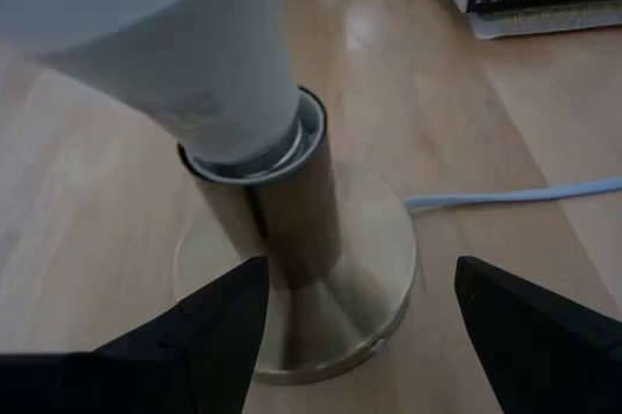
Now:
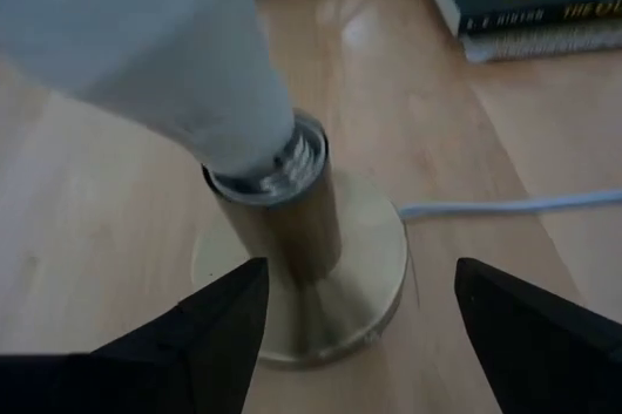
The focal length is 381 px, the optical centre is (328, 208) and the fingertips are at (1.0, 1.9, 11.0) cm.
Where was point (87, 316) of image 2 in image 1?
[63, 306]
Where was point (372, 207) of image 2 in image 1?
[376, 198]
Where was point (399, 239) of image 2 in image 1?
[407, 234]
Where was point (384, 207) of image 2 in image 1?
[388, 198]
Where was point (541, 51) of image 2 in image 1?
[554, 28]
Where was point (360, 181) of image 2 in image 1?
[363, 170]
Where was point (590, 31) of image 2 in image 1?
[606, 8]
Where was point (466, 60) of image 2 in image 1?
[474, 37]
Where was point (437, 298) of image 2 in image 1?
[444, 300]
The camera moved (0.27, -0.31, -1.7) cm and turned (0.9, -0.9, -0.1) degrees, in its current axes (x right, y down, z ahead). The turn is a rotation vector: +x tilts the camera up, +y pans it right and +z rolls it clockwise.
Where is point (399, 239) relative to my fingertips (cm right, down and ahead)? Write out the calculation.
In image 1: (407, 234)
Lens distortion: small
Corrected for the turn = (407, 234) rotated by (-0.9, 0.9, 0.1) degrees = (413, 240)
Disparity in x = 413 - 399 = 14 px
Pixels from centre = 413 - 328 = 85 px
Depth = (focal length * move right - pixels from centre * move ahead) / disparity = (381 * 0.27 - 85 * (-1.7)) / 14 = (102.87 - (-144.5)) / 14 = 247.37 / 14 = 17.7 cm
Right of the camera = (x - centre x) * depth / focal length = (399 - 328) * 17.7 / 381 = 3.3 cm
Down from the camera = (y - centre y) * depth / focal length = (239 - 208) * 17.7 / 381 = 1.4 cm
From the fingertips = (right, down, depth) - fingertips = (3.3, 1.4, 17.7) - (1.0, 1.9, 11.0) = (2.3, -0.5, 6.7) cm
Between the fingers? no
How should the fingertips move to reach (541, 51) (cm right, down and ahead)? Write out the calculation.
In image 1: (554, 28)
Lens distortion: small
Corrected for the turn = (554, 28) rotated by (-0.9, 0.9, 0.1) degrees = (561, 34)
Disparity in x = 561 - 541 = 20 px
Pixels from centre = 561 - 328 = 233 px
Depth = (focal length * move right - pixels from centre * move ahead) / disparity = (381 * 0.27 - 233 * (-1.7)) / 20 = (102.87 - (-396.1)) / 20 = 498.97 / 20 = 24.9 cm
Right of the camera ~ 14.1 cm
Down from the camera ~ -10.4 cm
From the fingertips = (right, down, depth) - fingertips = (14.1, -10.4, 24.9) - (1.0, 1.9, 11.0) = (13.1, -12.3, 13.9) cm
Between the fingers? no
